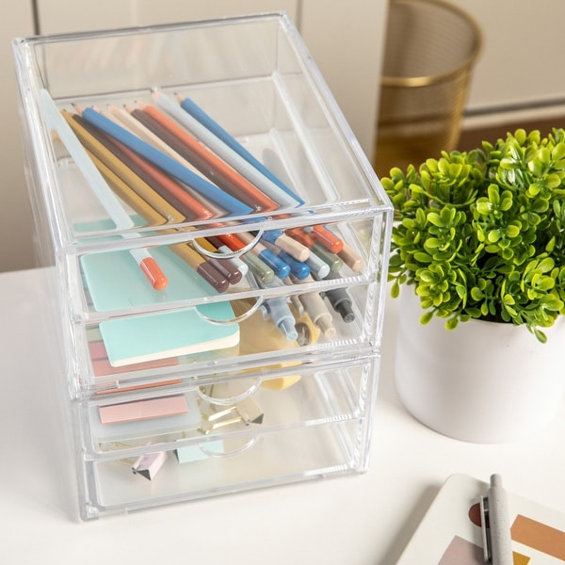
the blue pencil at <166, 164> depth from viewpoint: 85.9 centimetres.
the middle drawer at <224, 410> ↔ the bottom drawer at <243, 450> distance: 4.0 centimetres.
the middle drawer at <224, 410> camera depth: 88.3 centimetres.
d(the blue pencil at <166, 164>, the surface at <272, 437>): 18.7 centimetres.
measured distance the surface at <120, 234> to the surface at <175, 142>: 10.5 centimetres.
the bottom drawer at <243, 450> distance from lens: 91.0 centimetres.
